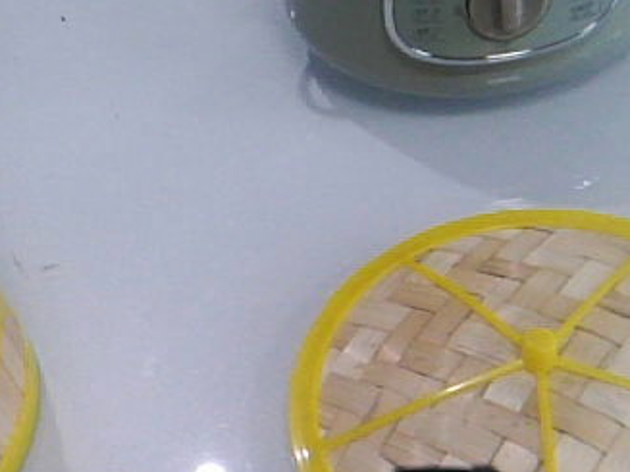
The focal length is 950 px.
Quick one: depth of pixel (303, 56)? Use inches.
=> That's 25.5 inches.
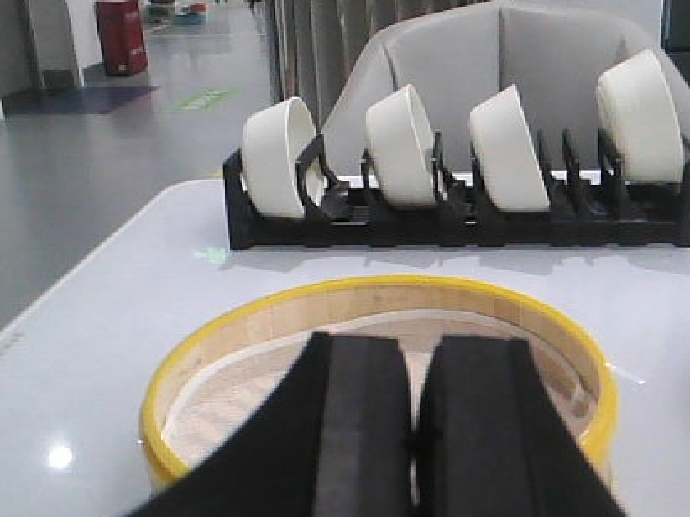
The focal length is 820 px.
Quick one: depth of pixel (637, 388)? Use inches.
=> That's 19.1 inches.
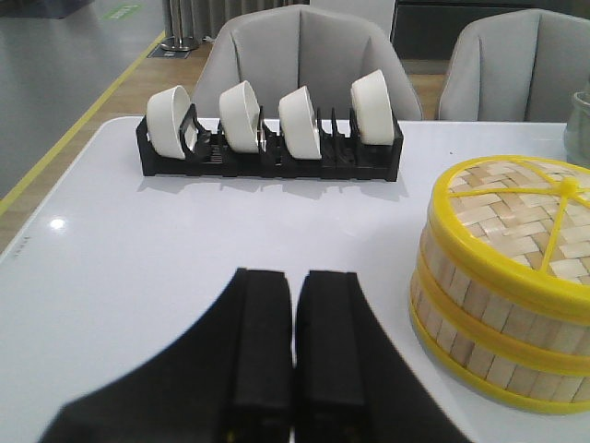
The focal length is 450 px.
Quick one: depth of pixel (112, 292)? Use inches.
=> That's 20.1 inches.
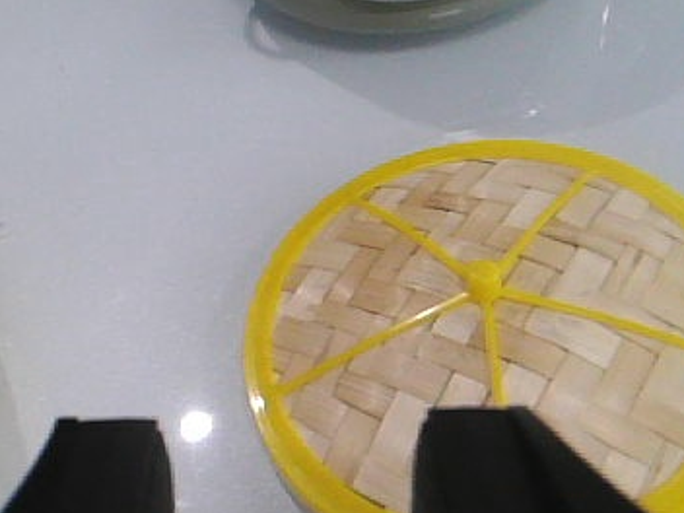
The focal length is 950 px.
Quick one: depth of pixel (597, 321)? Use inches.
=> That's 15.8 inches.
